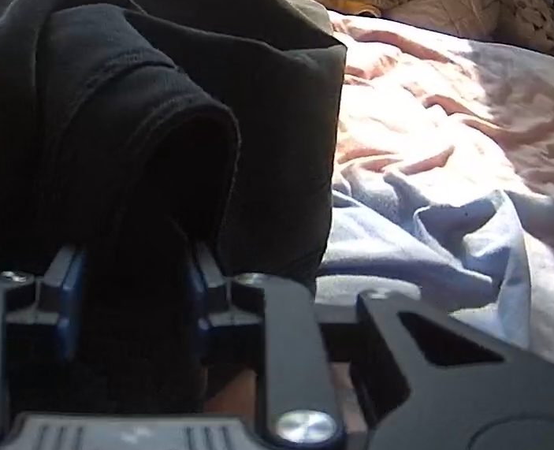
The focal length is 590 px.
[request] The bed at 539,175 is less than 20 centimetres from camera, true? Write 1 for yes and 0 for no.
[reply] 0
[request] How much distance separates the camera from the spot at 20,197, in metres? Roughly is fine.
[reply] Approximately 0.14 metres.
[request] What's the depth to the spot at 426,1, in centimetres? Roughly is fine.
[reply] 118 centimetres from the camera.
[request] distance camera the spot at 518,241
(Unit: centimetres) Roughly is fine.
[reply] 32 centimetres from the camera.
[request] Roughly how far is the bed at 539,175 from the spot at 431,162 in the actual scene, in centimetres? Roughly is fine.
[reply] roughly 15 centimetres
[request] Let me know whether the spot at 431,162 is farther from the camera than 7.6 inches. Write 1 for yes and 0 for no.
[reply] 1
